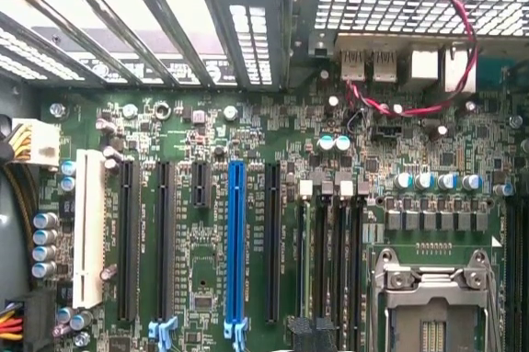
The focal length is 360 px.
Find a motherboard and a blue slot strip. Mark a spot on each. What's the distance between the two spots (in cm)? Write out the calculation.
Motherboard: at (235, 216), depth: about 20.5 cm
Blue slot strip: at (235, 322), depth: about 20.2 cm
Offset in the image plane: about 5.9 cm
Depth offset = 20.5 - 20.2 = 0.3 cm
Straight-line distance = sqrt(offset in the image plane^2 + depth offset^2) = sqrt(5.9^2 + 0.3^2) = 5.9 cm
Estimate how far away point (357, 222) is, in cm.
21.3
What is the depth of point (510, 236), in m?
0.217
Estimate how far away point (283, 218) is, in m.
0.214
